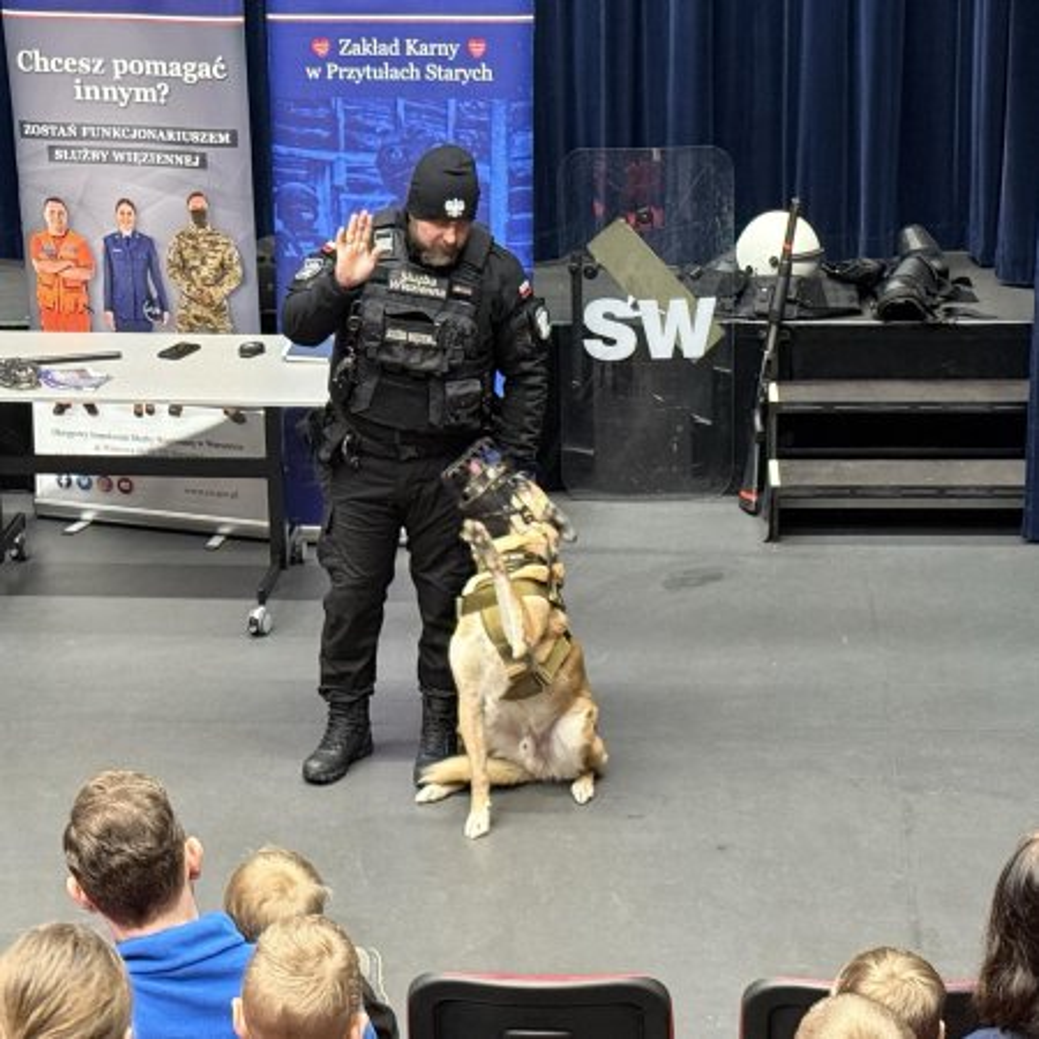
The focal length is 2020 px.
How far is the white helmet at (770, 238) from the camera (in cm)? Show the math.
Opposite edges: (734, 250), (822, 250)
Real size ≈ 38.0 cm
Apparent size = 822 − 734 = 88 px
Distance from the camera = focal length × real size / apparent size = 2020 × 38.0 / 88 = 872.3 cm
